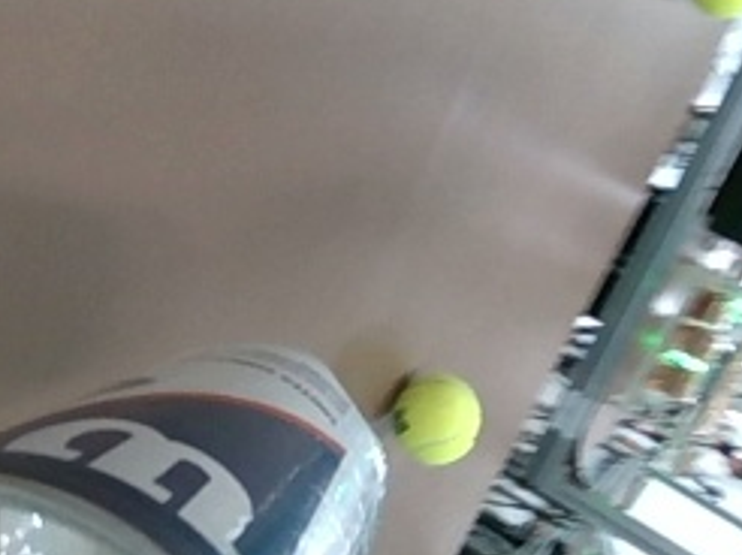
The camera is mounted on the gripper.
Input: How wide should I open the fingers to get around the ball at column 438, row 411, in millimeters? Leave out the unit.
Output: 65
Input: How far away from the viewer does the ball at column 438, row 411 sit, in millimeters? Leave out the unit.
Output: 863
